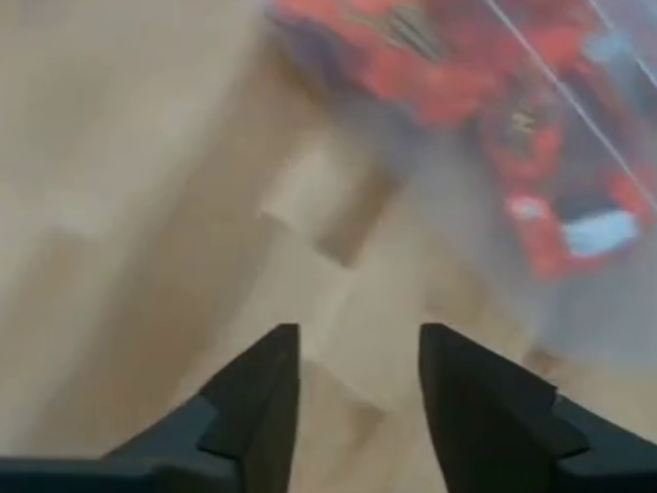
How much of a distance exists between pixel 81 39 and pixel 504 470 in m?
0.215

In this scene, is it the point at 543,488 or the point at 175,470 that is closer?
the point at 175,470

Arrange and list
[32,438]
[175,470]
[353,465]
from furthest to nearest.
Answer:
1. [353,465]
2. [32,438]
3. [175,470]

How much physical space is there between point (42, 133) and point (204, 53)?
7.1 cm

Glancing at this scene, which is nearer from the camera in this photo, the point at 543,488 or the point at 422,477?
the point at 543,488

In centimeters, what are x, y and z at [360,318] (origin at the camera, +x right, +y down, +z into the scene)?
(1.3, 3.0, 22.7)

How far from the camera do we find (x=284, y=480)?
0.088 meters

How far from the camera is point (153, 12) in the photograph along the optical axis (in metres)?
0.221

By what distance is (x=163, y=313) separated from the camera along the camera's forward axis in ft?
0.675

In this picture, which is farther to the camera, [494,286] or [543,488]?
[494,286]

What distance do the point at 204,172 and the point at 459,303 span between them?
123 mm

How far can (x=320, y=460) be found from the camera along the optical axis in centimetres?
21.5

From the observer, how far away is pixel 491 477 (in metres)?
0.074

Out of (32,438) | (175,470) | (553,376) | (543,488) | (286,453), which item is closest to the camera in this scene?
(175,470)

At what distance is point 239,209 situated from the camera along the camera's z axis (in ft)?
0.720

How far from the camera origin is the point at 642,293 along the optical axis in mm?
269

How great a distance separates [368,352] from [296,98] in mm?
111

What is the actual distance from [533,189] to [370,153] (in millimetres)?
82

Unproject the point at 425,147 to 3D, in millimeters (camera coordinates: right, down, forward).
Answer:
(44, -44, 246)

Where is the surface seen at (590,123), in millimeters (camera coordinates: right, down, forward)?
(130, -61, 273)

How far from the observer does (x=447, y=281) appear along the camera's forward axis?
24.0 centimetres

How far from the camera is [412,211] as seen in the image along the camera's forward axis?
0.789 ft

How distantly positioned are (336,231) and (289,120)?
51 mm
